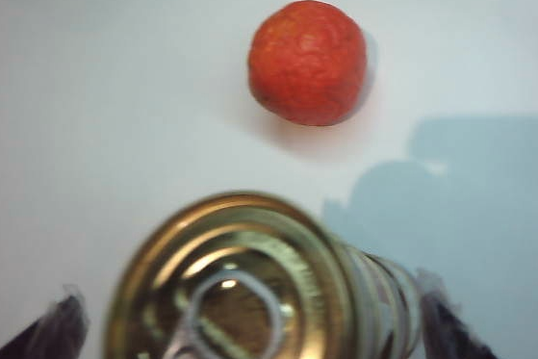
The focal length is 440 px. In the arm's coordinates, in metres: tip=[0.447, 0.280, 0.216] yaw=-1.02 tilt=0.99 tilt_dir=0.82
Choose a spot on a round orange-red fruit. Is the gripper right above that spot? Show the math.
Round orange-red fruit: at (306, 60)
Going straight down, the gripper lands at: (250, 300)
Gap right in the picture ≈ -0.024 m (measured in the arm's xy plane; from this camera angle, the point appears right of the landing spot)
Gap up in the picture ≈ 0.123 m
Picture right, in the arm's axes = (cos(yaw), sin(yaw)) = (cos(-1.02), sin(-1.02)) = (0.523, -0.852)
Picture up, in the arm's axes = (-sin(yaw), cos(yaw)) = (0.852, 0.523)
Move = gap right · picture right + gap up · picture up = -0.024 · (0.523, -0.852) + 0.123 · (0.852, 0.523) = (0.092, 0.085) m
Goal = tip + move = (0.447, 0.280) + (0.092, 0.085) = (0.539, 0.365) m
Length of the move = √(0.092² + 0.085²) = 0.125 m
Lined up (within 0.02 m)? 0.125 ≥ 0.02, so no
